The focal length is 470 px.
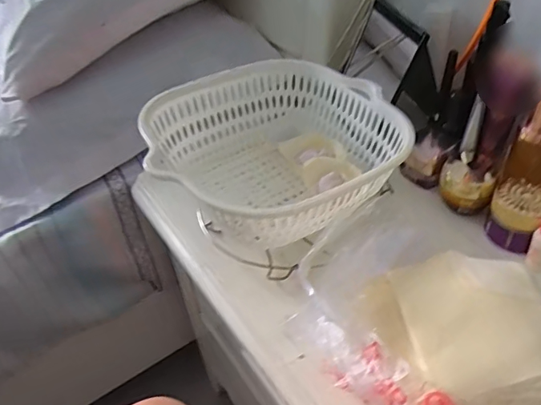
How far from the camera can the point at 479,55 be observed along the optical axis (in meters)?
0.466

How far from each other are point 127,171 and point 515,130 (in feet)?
1.476

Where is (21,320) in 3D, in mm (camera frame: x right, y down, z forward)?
(-293, 140, 578)

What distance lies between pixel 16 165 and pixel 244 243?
33.1 centimetres

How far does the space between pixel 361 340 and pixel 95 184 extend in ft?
1.306

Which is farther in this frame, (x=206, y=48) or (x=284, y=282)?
(x=206, y=48)

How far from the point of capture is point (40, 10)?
58.1 centimetres

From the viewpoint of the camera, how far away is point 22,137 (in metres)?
0.575

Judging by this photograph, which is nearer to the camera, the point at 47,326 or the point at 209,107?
the point at 209,107

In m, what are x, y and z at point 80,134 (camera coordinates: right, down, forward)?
(-0.229, -0.082, 0.588)

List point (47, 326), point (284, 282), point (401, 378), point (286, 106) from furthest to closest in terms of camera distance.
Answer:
point (47, 326) → point (286, 106) → point (284, 282) → point (401, 378)

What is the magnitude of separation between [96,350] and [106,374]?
2.53 inches

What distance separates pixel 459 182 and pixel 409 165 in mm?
71

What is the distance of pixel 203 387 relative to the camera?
2.714ft

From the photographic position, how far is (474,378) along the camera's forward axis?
28.3 cm

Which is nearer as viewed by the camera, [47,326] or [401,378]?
[401,378]

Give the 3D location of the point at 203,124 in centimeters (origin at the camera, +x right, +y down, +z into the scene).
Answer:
(-7.2, -8.4, 51.5)

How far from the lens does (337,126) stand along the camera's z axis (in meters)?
0.498

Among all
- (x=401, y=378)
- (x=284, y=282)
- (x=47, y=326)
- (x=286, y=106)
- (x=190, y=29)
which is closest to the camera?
(x=401, y=378)

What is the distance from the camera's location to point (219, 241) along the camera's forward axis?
0.452m

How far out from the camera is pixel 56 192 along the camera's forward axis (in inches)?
22.14

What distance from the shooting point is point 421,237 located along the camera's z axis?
361 millimetres

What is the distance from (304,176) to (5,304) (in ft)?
1.211
